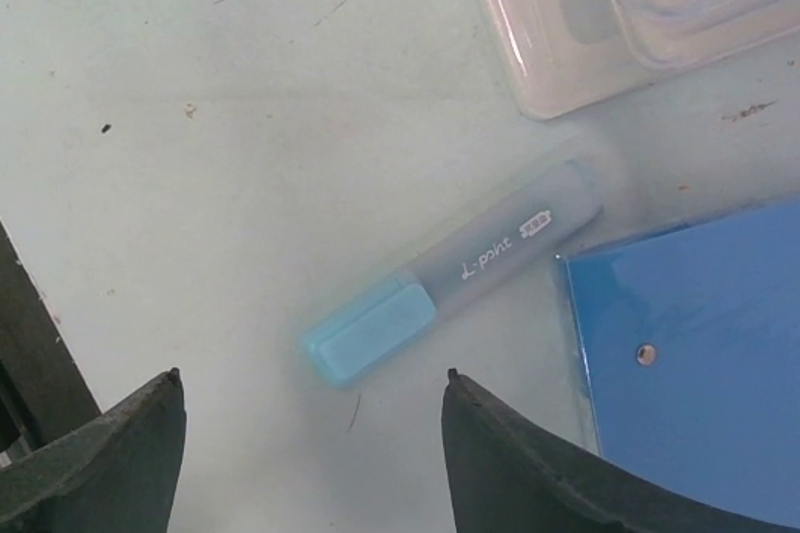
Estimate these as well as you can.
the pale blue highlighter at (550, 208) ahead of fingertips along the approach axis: 3.6 in
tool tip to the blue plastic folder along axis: 1.8 in
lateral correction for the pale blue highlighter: Right
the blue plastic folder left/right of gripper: Right
